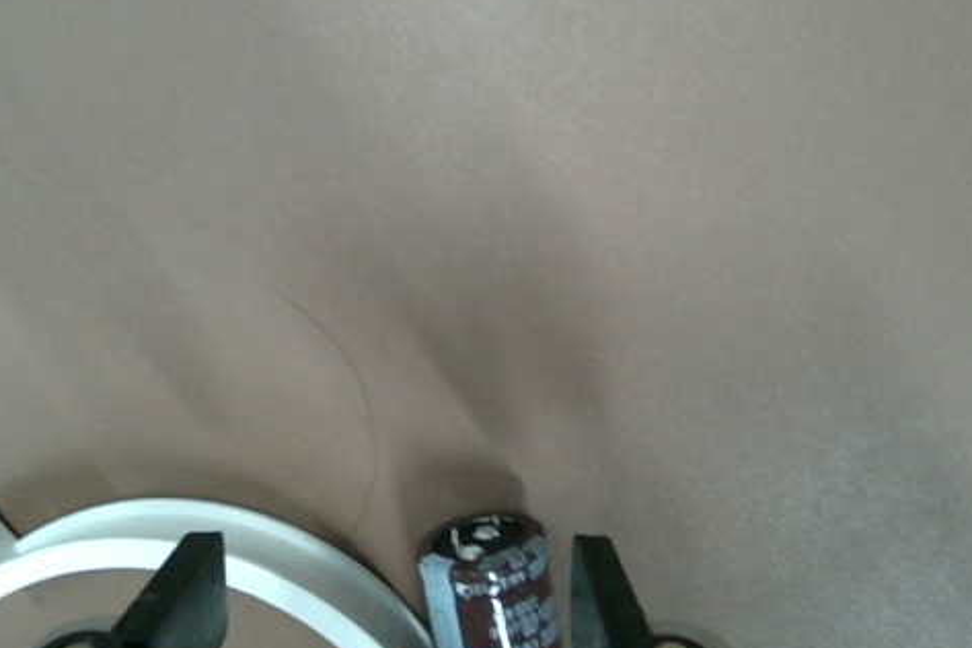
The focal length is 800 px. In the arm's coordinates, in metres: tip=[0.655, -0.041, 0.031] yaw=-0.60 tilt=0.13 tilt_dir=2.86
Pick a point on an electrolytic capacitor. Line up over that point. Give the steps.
Electrolytic capacitor: at (500, 634)
Where the gripper would land: (416, 539)
Offset right in the image: about 0.021 m
Offset up in the image: about -0.013 m
Image right, in the arm's axes = (cos(yaw), sin(yaw)) = (cos(-0.60), sin(-0.60)) = (0.825, -0.565)
Image up, in the arm's axes = (-sin(yaw), cos(yaw)) = (0.565, 0.825)
Move = offset right * image right + offset up * image up = 0.021 * (0.825, -0.565) + (-0.013) * (0.565, 0.825) = (0.010, -0.023) m
Target = tip + move = (0.655, -0.041) + (0.010, -0.023) = (0.665, -0.064) m
Length of the move = sqrt(0.010^2 + (-0.023)^2) = 0.025 m
Lined up before moving (within 0.02 m)? 0.025 >= 0.02, so no
